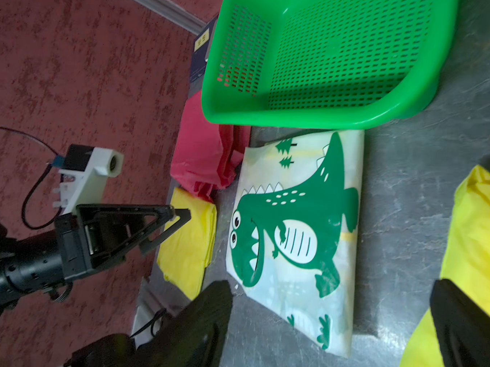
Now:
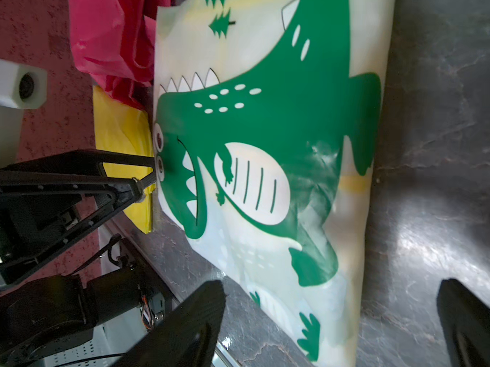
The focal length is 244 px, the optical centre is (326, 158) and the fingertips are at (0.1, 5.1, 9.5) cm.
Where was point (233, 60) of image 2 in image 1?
[291, 179]
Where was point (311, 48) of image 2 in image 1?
[329, 176]
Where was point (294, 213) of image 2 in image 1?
[318, 254]
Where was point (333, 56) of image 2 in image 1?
[338, 180]
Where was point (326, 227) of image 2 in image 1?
[334, 259]
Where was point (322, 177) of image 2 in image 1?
[332, 233]
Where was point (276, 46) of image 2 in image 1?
[313, 175]
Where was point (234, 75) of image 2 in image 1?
[291, 186]
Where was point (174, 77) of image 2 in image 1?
[255, 186]
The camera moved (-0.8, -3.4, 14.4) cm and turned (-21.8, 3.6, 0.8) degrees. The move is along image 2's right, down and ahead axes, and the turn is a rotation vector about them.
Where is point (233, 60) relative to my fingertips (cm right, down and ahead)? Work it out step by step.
In image 1: (291, 179)
Lens distortion: small
Without the rotation = (291, 179) rotated by (21.8, -3.6, -0.8) degrees = (273, 84)
Parallax in x = 273 - 233 = 40 px
Pixels from centre = 273 - 326 = -53 px
Depth = (focal length × move right - pixels from centre × move ahead) / parallax = (244 × (-0.8) - (-53) × 14.4) / 40 = (-195.2 - (-763.2)) / 40 = 568 / 40 = 14.2 cm
Right of the camera ≈ -5.4 cm
Down from the camera ≈ -5.3 cm
From the fingertips = (right, down, depth) - fingertips = (-5.4, -5.3, 14.2) - (0.1, 5.1, 9.5) = (-5.5, -10.4, 4.7) cm
Is that point where the fingertips would close? no
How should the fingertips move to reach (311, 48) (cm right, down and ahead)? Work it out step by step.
In image 1: (329, 176)
Lens distortion: small, but non-square pixels can throw off triangulation
Depth by eye ≈ 11.5 cm
Right of the camera ≈ -0.7 cm
Down from the camera ≈ -4.8 cm
From the fingertips = (right, down, depth) - fingertips = (-0.7, -4.8, 11.5) - (0.1, 5.1, 9.5) = (-0.8, -9.9, 2.0) cm
Is that point where the fingertips would close? no
